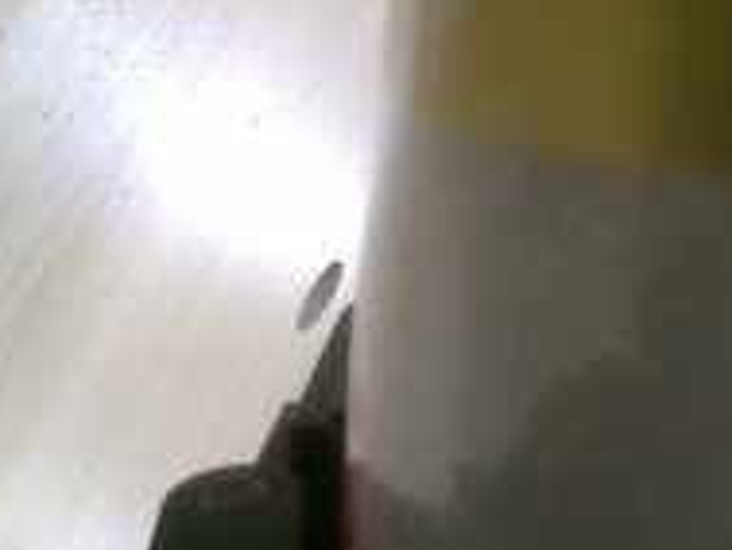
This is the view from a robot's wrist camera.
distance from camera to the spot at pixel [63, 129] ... 26 cm.
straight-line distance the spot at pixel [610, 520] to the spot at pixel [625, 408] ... 1 cm.
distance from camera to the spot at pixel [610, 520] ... 6 cm.
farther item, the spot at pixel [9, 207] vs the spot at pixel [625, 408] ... The spot at pixel [9, 207].
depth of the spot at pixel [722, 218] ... 6 cm.
